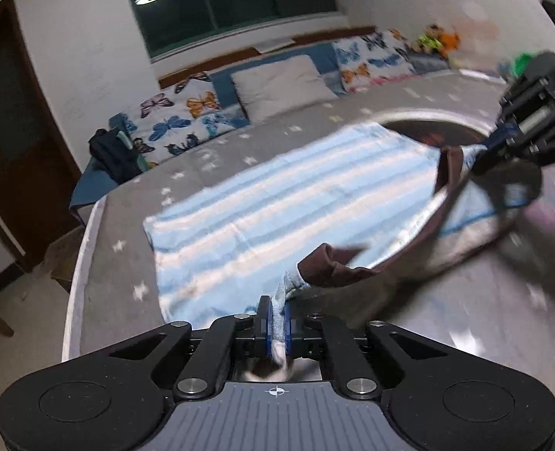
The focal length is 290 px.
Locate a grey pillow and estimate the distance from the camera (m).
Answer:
[282,84], 1.665 m

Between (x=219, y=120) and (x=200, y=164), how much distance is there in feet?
4.155

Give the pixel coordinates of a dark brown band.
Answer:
(340, 270)

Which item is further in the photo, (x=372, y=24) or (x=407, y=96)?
(x=372, y=24)

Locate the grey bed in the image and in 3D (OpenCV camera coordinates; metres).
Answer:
(124,273), at (-0.176, 0.054, 0.295)

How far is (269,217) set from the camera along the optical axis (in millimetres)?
307

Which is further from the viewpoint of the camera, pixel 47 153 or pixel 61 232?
pixel 61 232

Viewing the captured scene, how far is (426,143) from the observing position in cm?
38.8

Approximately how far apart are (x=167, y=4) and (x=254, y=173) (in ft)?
7.843

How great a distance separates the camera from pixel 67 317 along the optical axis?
10.05 inches

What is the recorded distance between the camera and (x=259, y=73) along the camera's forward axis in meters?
1.658

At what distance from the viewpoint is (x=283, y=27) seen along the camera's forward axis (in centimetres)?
211.2

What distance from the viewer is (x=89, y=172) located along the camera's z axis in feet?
3.754

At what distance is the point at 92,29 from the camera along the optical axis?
1217 millimetres

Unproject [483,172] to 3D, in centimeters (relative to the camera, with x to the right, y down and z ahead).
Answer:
(19.0, -5.1, 21.3)

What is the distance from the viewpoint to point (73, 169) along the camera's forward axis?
159.6 centimetres

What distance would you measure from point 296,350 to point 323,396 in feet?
0.123

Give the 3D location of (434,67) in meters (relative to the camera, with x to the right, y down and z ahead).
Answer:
(1.081, -1.105, 1.555)

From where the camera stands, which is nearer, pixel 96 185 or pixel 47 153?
pixel 96 185

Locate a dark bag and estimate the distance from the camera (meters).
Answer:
(113,158), 1.119 meters

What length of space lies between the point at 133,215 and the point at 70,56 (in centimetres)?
175.4
